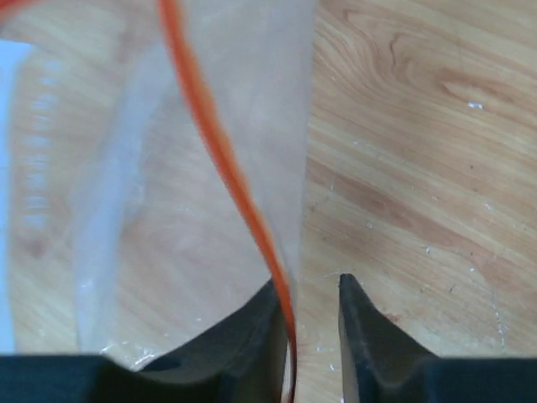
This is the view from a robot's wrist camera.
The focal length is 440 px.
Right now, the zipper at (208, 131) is 20.1 centimeters from the gripper tips.
